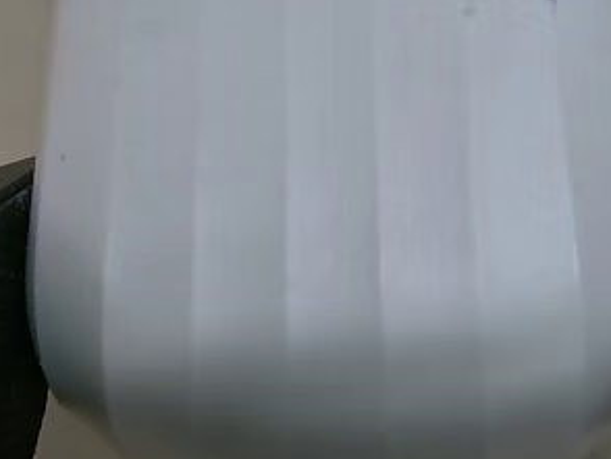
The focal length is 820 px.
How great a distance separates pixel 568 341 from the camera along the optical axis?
0.223 feet

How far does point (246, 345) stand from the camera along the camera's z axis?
2.64 inches

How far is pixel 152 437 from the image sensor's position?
0.234 feet

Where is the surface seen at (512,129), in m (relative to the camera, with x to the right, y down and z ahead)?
(0.018, -0.009, 0.071)

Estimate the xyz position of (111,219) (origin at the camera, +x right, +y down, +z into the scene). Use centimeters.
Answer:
(-1.7, -0.1, 7.0)

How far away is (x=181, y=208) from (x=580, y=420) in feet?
0.123

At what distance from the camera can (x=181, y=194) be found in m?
0.070

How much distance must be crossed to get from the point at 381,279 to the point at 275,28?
25mm

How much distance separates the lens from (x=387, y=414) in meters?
0.068

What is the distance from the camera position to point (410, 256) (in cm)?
6.8

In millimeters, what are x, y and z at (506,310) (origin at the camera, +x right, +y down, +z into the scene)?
(16, 6, 67)

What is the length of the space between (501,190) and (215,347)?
0.089 feet

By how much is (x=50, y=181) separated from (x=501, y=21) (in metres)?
0.044

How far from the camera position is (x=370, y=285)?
2.66 inches

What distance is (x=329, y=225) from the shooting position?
0.069m

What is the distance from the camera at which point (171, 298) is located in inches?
2.68
